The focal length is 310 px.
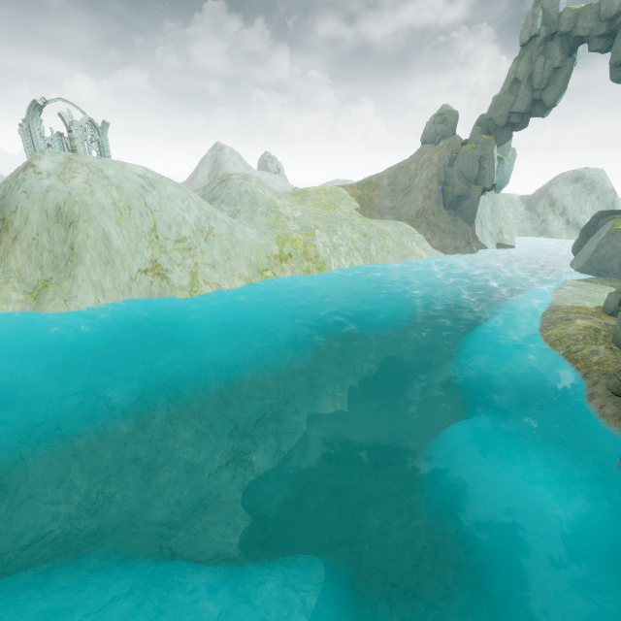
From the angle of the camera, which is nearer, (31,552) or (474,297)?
(31,552)

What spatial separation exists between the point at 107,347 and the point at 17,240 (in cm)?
846

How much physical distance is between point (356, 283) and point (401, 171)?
96.8 ft

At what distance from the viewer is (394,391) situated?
2647 centimetres

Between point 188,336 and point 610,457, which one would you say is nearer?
point 610,457

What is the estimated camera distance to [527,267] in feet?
163

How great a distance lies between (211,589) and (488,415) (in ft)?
45.0

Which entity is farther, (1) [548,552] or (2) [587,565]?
(1) [548,552]

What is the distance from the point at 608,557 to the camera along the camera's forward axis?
336 inches

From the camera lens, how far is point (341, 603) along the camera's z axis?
938 cm

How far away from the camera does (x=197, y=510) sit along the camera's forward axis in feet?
50.0

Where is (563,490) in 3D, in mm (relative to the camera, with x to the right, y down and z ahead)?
(8420, 5996, 10344)

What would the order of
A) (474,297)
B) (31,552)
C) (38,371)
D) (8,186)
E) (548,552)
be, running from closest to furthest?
(548,552) → (31,552) → (38,371) → (8,186) → (474,297)

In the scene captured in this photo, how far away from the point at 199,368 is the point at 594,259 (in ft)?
134

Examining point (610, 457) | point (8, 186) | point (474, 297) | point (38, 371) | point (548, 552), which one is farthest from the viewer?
point (474, 297)

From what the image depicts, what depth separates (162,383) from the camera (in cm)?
1802

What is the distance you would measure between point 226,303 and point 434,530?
18.0 meters

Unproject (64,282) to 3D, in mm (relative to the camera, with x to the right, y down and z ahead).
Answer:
(-15089, -1696, 19047)

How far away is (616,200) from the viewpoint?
61.9 m

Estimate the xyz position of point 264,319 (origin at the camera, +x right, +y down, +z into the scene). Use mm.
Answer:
(-3444, 689, 23203)

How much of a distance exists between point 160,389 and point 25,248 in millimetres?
12097

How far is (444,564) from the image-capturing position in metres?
11.2

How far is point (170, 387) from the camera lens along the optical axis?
18.1 meters
